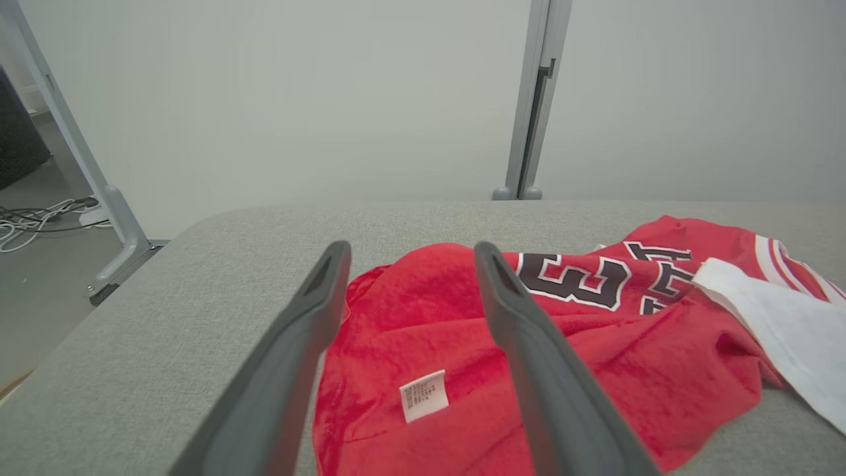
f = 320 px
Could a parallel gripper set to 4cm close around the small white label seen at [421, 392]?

Yes

